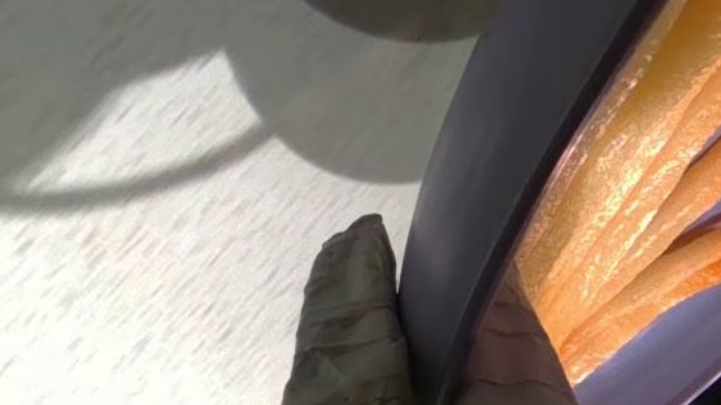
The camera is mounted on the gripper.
### what is distance of point x=98, y=253 to the camera
Roughly 21.6 cm.

### Can you see whether point x=72, y=51 or point x=287, y=139 is farther from the camera?
Point x=287, y=139, I'd say.

### i need the depth for point x=144, y=33
18.6 cm, roughly.

### What distance is point x=179, y=113 from the camera at?
Somewhere near 20.5 cm.

### Estimate depth: point x=607, y=335.
Close to 19.9 cm.

### Distance of point x=253, y=168 from camera < 52 cm? Write 1 for yes and 0 for no.
1

### Any idea how far point x=98, y=253 is from point x=607, y=335?
They're about 12.8 cm apart.

